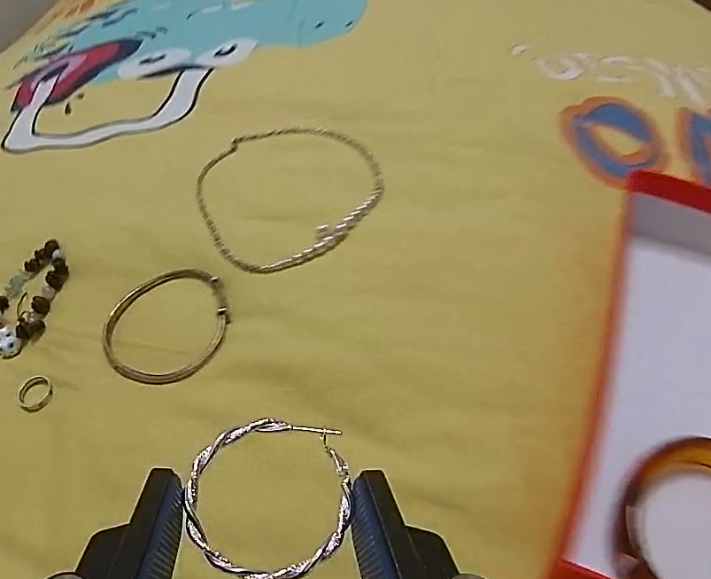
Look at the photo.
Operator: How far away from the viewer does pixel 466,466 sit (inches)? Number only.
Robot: 7.4
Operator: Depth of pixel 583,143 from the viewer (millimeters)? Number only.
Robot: 332
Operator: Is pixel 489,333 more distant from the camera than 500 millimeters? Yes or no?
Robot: No
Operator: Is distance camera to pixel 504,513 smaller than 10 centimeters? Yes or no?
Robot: No
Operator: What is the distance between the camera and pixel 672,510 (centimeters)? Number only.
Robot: 16.8
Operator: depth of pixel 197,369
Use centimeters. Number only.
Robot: 23.6
